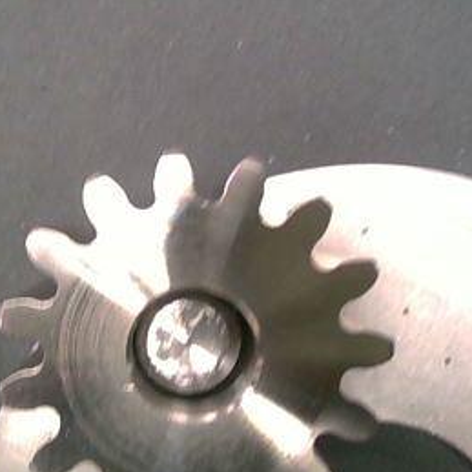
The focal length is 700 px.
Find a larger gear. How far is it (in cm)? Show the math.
Location: (197, 352)
Endpoints: (8, 301), (339, 381)
Span in the image = √((339 − 8)² + (381 − 301)²) = 341 px
Actual span ≈ 4.3 cm
Depth = focal length × actual span ÷ span in the image = 700 × 4.3 ÷ 341 = 8.8 cm
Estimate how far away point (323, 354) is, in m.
0.09
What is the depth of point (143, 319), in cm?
8.9
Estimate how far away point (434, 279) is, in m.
0.12
